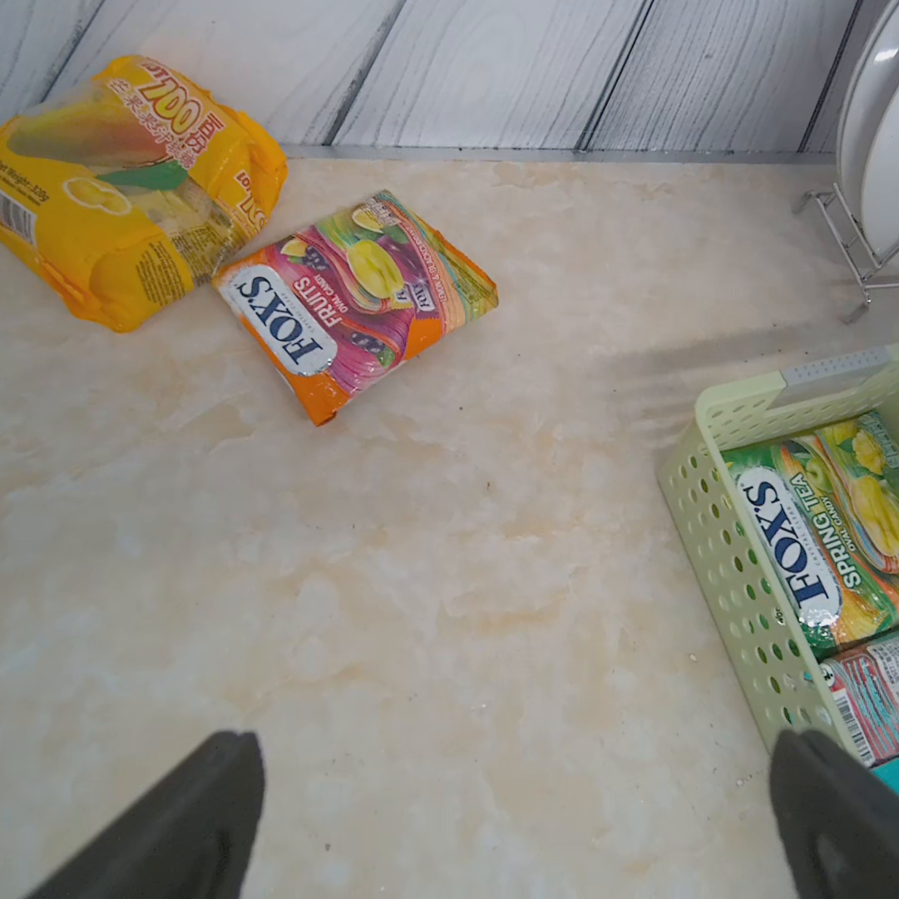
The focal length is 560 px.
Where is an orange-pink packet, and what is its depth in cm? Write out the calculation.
Position in the image: (358, 298)
Opposite edges: (265, 351), (439, 232)
Size in the image = √((439 − 265)² + (351 − 232)²) = 211 px
Actual size ≈ 14.9 cm
Distance = focal length × actual size / size in the image = 560 × 14.9 / 211 = 39.5 cm
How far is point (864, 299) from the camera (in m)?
0.479
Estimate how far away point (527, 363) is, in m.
0.404
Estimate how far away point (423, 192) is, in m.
0.458
